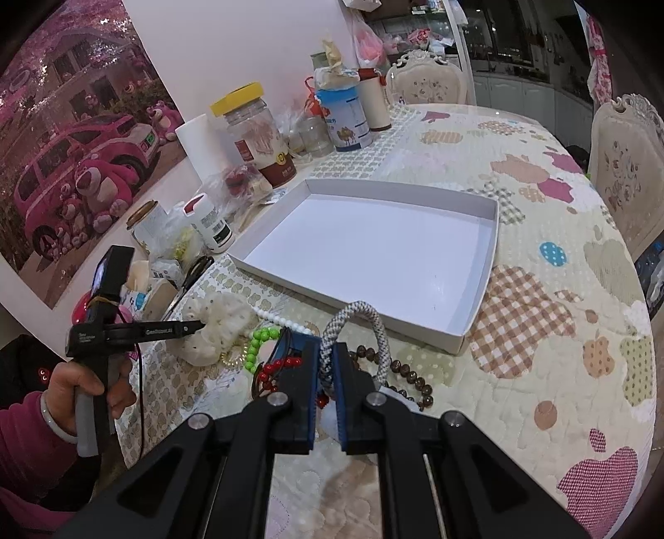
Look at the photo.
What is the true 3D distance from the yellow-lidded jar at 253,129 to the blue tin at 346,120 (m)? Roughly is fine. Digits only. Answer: 0.22
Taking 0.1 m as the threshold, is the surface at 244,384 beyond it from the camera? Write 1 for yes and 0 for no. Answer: 1
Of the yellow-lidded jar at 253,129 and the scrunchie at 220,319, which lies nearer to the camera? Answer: scrunchie
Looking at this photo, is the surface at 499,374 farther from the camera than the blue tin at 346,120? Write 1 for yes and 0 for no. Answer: 0
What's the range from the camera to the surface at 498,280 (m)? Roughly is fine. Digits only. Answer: 0.22
